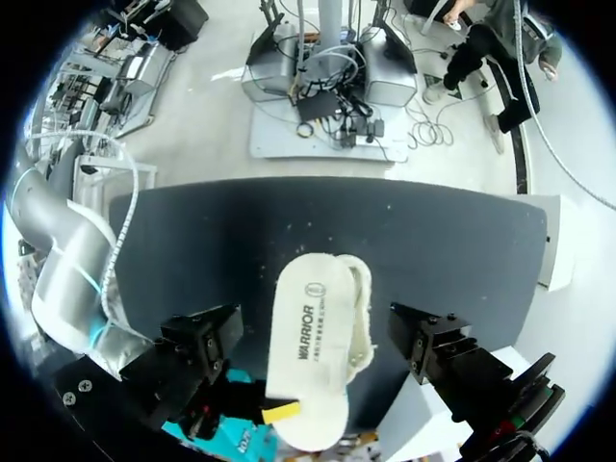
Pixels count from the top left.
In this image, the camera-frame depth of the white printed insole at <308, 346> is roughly 15.3 centimeters.
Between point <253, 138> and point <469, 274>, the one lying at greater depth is point <253, 138>.
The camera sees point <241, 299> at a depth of 33.1 centimeters.
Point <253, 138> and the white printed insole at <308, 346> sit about 101.8 centimeters from each other.
